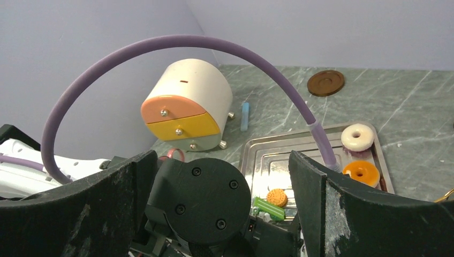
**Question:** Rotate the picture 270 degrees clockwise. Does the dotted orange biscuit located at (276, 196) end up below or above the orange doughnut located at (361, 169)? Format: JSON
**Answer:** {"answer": "below"}

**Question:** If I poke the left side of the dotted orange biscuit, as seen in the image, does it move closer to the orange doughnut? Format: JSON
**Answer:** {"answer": "yes"}

